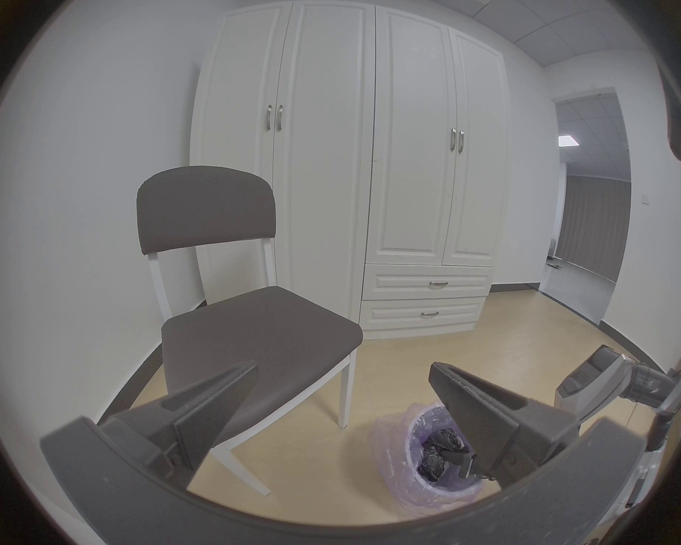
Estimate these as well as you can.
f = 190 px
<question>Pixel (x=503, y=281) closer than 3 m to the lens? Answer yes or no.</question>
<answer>yes</answer>
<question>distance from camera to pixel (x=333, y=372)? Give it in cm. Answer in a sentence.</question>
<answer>Pixel (x=333, y=372) lies at roughly 38 cm from the camera.</answer>
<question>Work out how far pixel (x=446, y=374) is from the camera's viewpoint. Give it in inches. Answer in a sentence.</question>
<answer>Pixel (x=446, y=374) has a depth from the camera of 3 in.</answer>
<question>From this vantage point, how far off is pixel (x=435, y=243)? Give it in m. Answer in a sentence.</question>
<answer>In this image, the depth of pixel (x=435, y=243) is roughly 0.85 m.</answer>
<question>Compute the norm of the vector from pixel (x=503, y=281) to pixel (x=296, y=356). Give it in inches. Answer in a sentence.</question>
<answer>Going straight from pixel (x=503, y=281) to pixel (x=296, y=356) covers 88 in.</answer>
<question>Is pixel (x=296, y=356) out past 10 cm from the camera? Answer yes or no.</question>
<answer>yes</answer>
